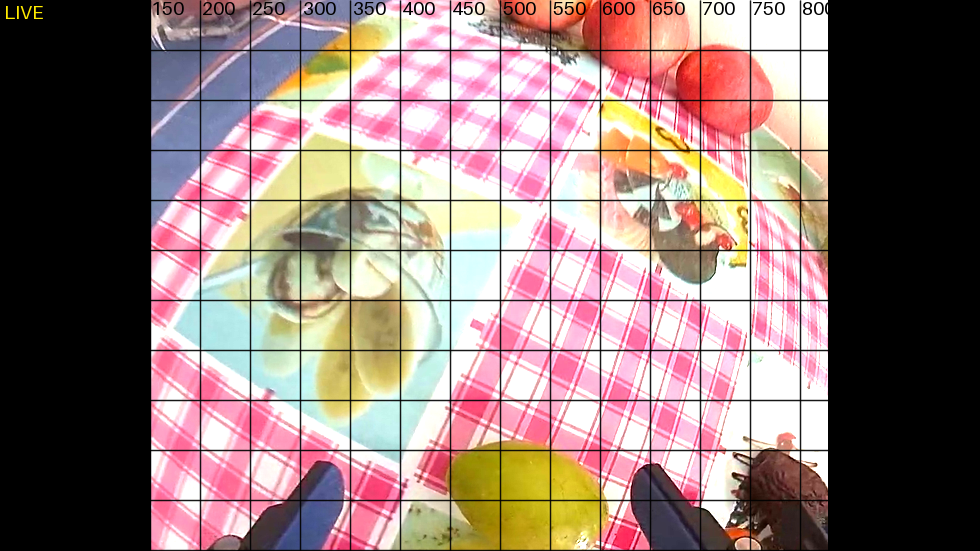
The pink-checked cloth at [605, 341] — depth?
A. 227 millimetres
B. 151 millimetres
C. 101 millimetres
B
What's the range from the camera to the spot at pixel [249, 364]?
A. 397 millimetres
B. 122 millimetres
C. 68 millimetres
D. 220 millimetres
B
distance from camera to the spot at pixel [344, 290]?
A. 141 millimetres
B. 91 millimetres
A
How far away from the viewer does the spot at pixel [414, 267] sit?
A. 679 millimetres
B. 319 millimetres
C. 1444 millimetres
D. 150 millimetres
D
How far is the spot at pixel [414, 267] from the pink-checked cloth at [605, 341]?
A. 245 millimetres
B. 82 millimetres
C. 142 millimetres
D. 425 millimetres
B
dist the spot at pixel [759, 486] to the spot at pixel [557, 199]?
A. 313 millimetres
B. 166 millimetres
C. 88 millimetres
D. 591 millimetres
B
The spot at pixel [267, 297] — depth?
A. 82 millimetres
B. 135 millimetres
B
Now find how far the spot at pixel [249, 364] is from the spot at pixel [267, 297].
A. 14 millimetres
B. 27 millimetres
B
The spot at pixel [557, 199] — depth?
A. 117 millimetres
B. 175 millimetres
B
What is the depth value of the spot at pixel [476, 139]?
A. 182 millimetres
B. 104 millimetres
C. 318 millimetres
A
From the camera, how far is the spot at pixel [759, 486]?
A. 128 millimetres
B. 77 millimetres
A
